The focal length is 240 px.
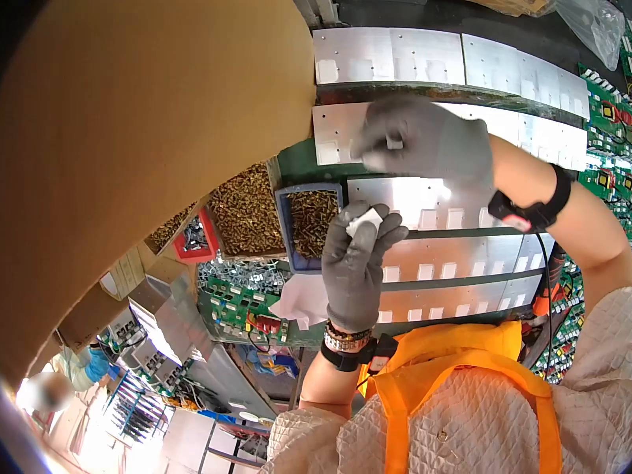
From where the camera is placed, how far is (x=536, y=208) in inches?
6.28

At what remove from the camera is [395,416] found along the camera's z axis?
18.8 cm

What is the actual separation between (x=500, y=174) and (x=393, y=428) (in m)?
0.256

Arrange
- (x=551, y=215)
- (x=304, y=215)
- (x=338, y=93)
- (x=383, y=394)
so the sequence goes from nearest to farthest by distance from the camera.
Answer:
(x=551, y=215)
(x=383, y=394)
(x=338, y=93)
(x=304, y=215)

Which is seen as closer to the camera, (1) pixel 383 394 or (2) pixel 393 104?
(2) pixel 393 104

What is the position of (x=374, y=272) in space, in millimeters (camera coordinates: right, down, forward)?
(70, 44, 287)

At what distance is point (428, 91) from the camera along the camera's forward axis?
0.282m

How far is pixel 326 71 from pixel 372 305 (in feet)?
1.015

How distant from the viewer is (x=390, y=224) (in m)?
0.271

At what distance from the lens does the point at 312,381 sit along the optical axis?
338mm

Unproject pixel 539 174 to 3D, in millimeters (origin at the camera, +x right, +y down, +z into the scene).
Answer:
(195, -54, 141)

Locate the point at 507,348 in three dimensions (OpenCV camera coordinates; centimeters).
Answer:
(37.8, 23.5, 33.7)

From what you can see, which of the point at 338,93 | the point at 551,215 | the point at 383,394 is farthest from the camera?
the point at 338,93

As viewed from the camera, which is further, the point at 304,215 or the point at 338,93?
the point at 304,215

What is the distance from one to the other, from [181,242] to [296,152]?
27.9 centimetres

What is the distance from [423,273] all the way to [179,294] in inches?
20.86

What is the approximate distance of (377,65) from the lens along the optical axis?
0.847 feet

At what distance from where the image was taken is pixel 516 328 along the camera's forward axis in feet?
1.276

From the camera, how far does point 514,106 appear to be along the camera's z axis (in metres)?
0.252

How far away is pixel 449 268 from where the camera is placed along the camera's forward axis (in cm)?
37.9

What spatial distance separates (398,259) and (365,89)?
1.114 ft

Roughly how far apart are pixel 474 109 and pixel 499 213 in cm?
16.3

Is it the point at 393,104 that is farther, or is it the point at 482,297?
the point at 482,297
